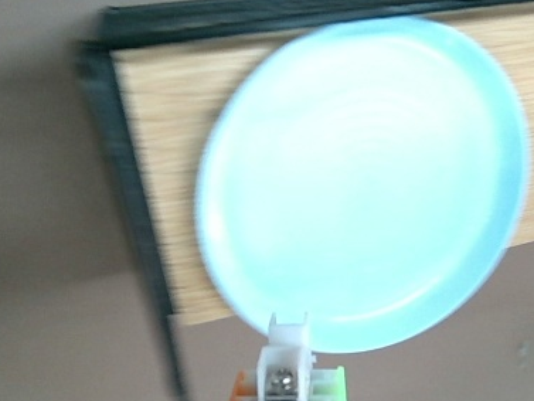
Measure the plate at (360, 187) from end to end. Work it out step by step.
True span ≈ 18.4 cm
Opposite edges: (361, 21), (361, 350)
Span in pixels = 350 - 21 = 329 px
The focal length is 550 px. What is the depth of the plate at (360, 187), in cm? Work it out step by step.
Depth = focal length × true span / span in pixels = 550 × 18.4 / 329 = 30.8 cm
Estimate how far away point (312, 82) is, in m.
0.27
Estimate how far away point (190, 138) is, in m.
0.26
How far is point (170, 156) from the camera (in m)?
0.26
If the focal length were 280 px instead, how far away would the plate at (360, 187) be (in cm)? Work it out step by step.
Depth = focal length × true span / span in pixels = 280 × 18.4 / 329 = 15.7 cm
